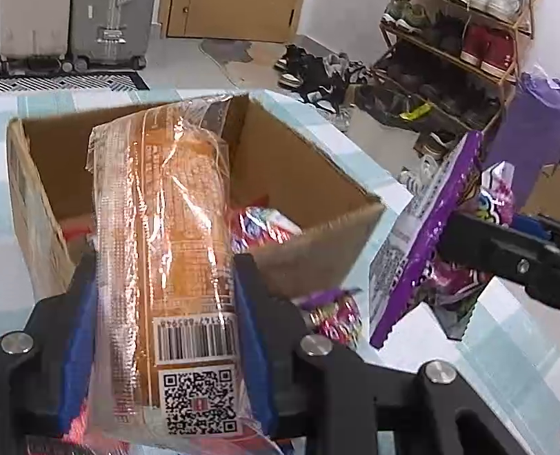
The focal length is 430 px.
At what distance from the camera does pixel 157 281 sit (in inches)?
4.43

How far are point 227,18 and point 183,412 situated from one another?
3.036 m

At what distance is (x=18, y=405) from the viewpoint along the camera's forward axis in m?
0.063

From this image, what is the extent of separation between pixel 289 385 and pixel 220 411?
0.033 m

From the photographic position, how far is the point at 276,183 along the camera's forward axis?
1.374 ft

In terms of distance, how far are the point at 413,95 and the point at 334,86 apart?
18.69 inches

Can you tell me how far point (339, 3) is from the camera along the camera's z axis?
2.844 m

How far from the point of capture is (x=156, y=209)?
120mm

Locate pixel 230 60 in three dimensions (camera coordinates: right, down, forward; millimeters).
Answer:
(-279, -1025, 2460)

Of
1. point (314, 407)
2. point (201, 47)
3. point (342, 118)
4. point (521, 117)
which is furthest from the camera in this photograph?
point (201, 47)

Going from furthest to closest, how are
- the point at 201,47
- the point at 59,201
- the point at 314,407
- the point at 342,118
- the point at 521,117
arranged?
the point at 201,47, the point at 342,118, the point at 521,117, the point at 59,201, the point at 314,407

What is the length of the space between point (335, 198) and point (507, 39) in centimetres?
201.1

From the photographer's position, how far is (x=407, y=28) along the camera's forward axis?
86.31 inches

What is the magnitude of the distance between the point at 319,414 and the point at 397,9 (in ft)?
8.471

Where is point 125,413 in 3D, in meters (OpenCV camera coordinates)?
(-0.039, 0.054, 0.106)

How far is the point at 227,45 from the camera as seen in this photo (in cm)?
271.3

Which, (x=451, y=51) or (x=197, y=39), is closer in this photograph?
(x=451, y=51)

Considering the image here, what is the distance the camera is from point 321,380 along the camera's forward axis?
85mm

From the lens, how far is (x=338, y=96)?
2.285 m

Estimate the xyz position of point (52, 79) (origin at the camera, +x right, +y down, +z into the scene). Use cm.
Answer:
(-104.5, -68.2, 168.2)

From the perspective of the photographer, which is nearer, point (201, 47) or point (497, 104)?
point (497, 104)

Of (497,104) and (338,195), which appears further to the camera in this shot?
(497,104)

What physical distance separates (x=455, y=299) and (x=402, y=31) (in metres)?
2.411
